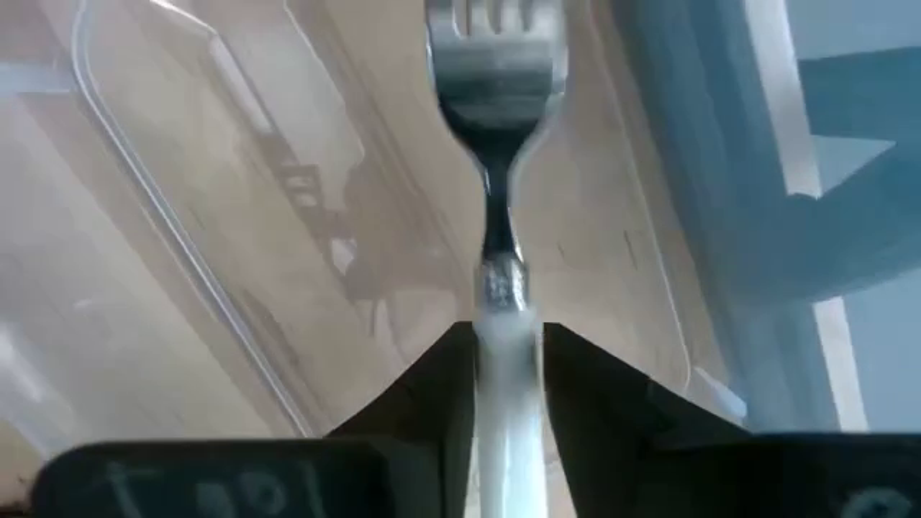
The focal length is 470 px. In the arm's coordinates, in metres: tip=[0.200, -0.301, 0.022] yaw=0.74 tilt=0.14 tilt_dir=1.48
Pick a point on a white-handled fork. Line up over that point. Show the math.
White-handled fork: at (497, 173)
Going straight down, the gripper lands at: (514, 338)
Error right in the picture ~ -0.006 m
Error up in the picture ~ 0.039 m
Picture right, in the arm's axes = (cos(yaw), sin(yaw)) = (cos(0.74), sin(0.74)) = (0.738, 0.674)
Picture up, in the arm's axes = (-sin(yaw), cos(yaw)) = (-0.674, 0.738)
Move = error right * picture right + error up * picture up = -0.006 * (0.738, 0.674) + 0.039 * (-0.674, 0.738) = (-0.031, 0.025) m
Goal = tip + move = (0.200, -0.301) + (-0.031, 0.025) = (0.169, -0.276) m
Distance to move = sqrt((-0.031)**2 + 0.025**2) = 0.040 m
Lined up to begin with (within 0.02 m)? 0.040 >= 0.02, so no
